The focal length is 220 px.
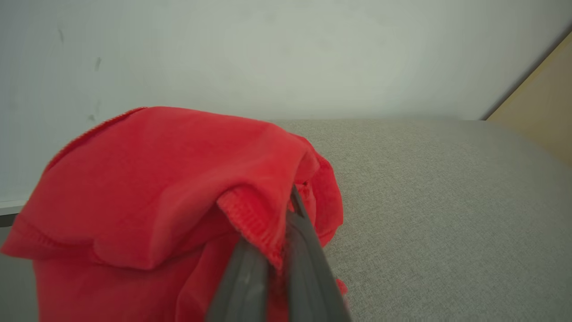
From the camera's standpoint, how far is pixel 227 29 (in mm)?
310

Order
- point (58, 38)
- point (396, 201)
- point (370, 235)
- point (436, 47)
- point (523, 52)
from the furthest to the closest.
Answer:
point (523, 52) > point (436, 47) > point (58, 38) > point (396, 201) > point (370, 235)

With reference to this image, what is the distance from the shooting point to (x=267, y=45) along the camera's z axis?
342 millimetres

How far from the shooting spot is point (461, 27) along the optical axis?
40.9 centimetres

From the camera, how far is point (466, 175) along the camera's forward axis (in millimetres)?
256

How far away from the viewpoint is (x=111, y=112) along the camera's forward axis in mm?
345

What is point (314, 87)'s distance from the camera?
42.3cm

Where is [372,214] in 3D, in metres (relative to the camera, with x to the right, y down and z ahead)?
(0.071, 0.030, 0.178)

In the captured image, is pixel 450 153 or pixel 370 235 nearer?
pixel 370 235

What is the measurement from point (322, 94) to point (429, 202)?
0.311m

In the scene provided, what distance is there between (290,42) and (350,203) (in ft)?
0.967

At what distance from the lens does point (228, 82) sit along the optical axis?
1.203 feet

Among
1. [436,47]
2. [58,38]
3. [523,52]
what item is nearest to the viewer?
[58,38]

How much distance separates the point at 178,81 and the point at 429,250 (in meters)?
0.391

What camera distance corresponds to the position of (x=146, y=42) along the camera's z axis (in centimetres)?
29.1

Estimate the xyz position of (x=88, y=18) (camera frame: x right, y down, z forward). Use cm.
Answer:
(-24.1, -19.6, 25.2)

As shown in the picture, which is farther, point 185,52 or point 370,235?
point 185,52

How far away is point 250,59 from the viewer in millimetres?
351

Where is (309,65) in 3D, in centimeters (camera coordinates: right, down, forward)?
(4.2, -20.0, 38.6)

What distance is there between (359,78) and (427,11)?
0.497 ft

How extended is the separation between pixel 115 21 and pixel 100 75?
0.081 m

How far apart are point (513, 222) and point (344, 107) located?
349mm

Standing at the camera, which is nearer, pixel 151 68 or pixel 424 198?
pixel 424 198
